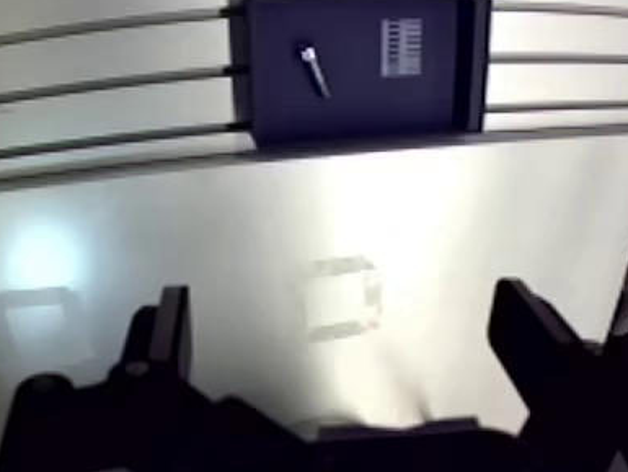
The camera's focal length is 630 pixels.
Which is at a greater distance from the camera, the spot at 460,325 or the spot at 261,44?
The spot at 460,325.
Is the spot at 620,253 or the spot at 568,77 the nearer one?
The spot at 568,77.
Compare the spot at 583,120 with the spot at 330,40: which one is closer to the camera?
The spot at 330,40.
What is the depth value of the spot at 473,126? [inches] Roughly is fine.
Approx. 22 inches.
